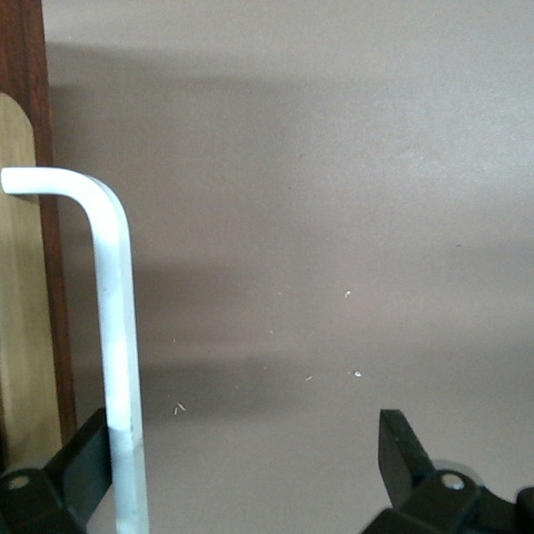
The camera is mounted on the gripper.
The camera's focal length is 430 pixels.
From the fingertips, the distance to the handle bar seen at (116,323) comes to 0.07 metres.
